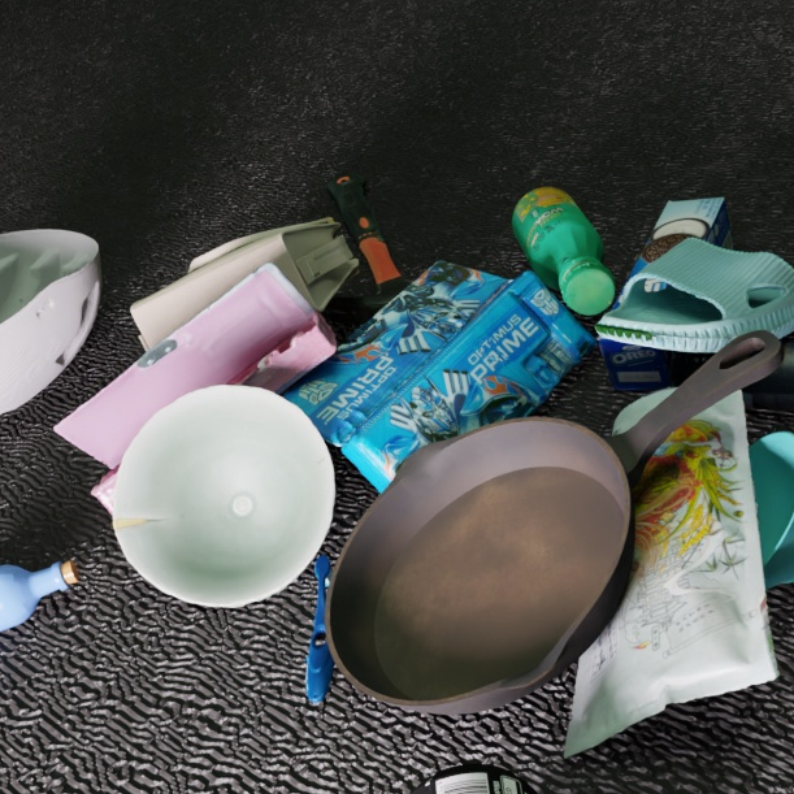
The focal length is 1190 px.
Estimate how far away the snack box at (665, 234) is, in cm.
103.9
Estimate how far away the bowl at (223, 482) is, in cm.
93.4
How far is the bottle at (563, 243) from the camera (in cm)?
109.4
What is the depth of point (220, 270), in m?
1.103
